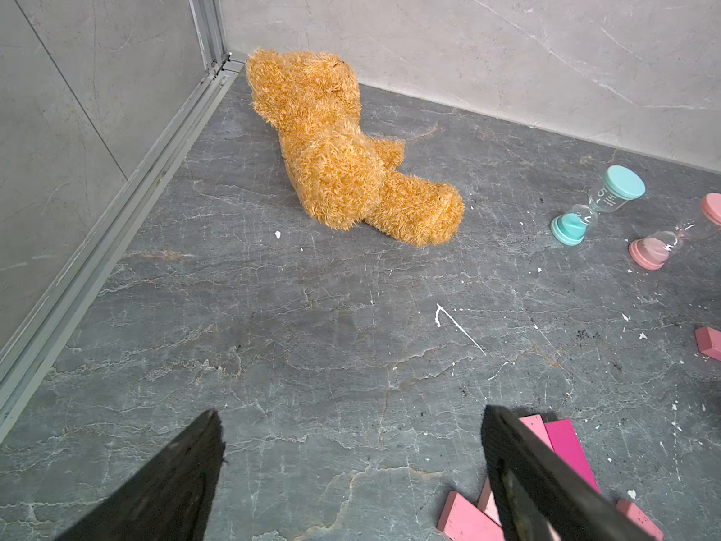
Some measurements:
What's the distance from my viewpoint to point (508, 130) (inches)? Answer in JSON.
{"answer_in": 20.3}

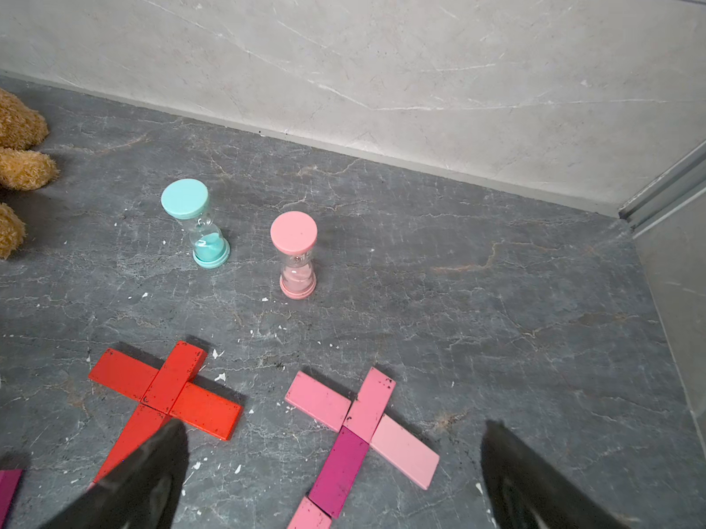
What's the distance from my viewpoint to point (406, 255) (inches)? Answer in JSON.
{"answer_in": 15.4}

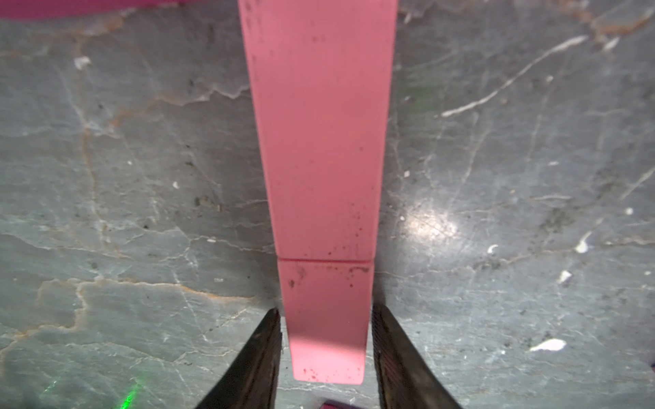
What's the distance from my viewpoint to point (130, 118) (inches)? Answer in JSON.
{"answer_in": 2.6}

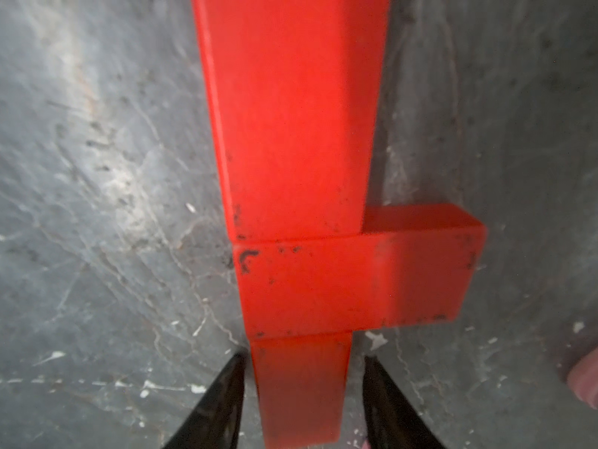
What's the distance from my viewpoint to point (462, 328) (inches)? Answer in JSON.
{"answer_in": 4.0}

